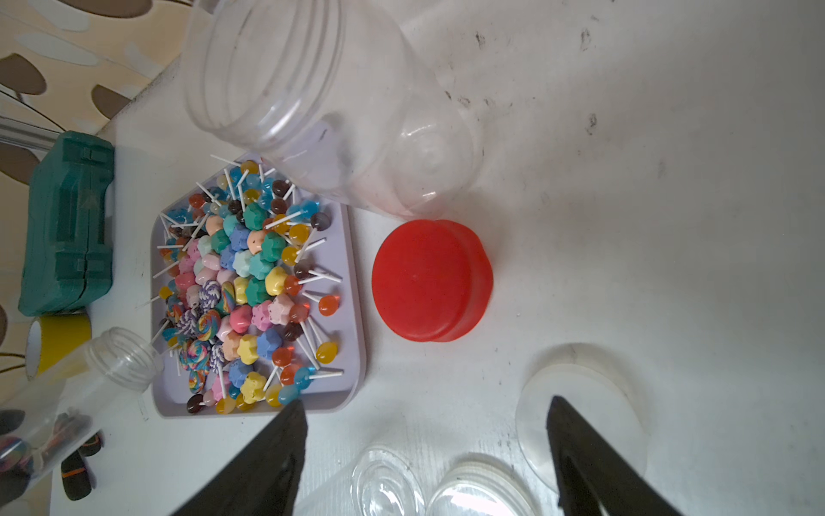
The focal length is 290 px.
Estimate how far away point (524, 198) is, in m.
0.168
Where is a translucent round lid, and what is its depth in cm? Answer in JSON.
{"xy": [477, 489], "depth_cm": 16.5}
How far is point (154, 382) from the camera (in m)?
0.328
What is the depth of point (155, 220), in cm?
37.4
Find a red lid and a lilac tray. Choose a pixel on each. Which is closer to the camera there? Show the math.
Red lid: at (431, 267), depth ≈ 15.7 cm
Lilac tray: at (331, 393), depth ≈ 21.6 cm
Depths: 15.7 < 21.6
Closer: red lid
